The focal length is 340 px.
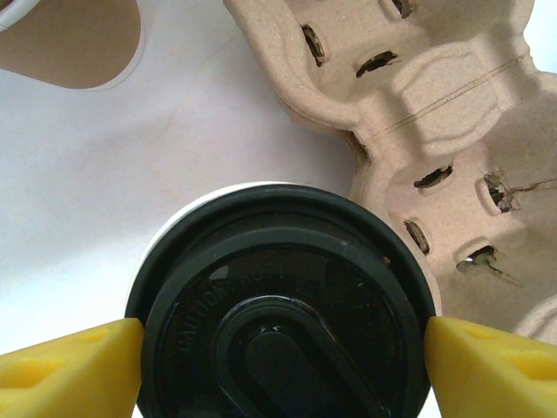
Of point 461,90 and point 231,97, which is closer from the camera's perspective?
point 461,90

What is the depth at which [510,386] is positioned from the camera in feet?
0.20

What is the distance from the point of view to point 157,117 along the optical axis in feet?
0.62

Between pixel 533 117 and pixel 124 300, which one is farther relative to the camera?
pixel 124 300

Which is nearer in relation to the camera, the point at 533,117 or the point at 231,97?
the point at 533,117

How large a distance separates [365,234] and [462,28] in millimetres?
113

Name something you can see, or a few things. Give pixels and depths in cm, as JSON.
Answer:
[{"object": "takeout coffee", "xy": [278, 305], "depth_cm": 8.3}]

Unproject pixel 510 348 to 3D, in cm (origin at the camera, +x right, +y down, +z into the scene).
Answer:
(4.9, 2.9, 7.1)

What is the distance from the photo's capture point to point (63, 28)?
0.12m

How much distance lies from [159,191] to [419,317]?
14.9 centimetres

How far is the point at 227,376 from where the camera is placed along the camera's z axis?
0.274 feet

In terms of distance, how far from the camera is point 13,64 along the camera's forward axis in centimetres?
12.8

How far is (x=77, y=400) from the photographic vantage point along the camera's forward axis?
6.5cm

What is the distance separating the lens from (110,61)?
16.2 cm

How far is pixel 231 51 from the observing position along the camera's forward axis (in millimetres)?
188

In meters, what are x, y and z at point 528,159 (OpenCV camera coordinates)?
(0.112, -0.022, 0.151)

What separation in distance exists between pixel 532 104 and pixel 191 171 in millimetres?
161

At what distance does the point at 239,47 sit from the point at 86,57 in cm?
7.9
